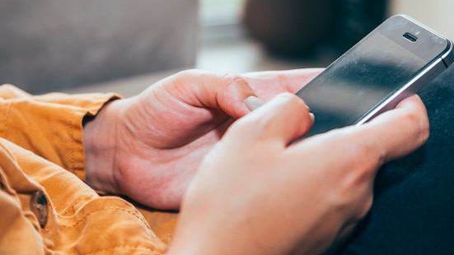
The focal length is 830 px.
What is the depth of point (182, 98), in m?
0.427
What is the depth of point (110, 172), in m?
0.453
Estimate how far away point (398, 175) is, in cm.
39.4
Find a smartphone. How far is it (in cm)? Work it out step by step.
Position in the image: (377, 74)
Opposite edges: (305, 136), (443, 36)
Size in pixels = sqrt((443 - 305)^2 + (136 - 36)^2) = 170 px
True size: about 8.5 cm
Distance from the camera = focal length * true size / size in pixels = 830 * 8.5 / 170 = 41.5 cm
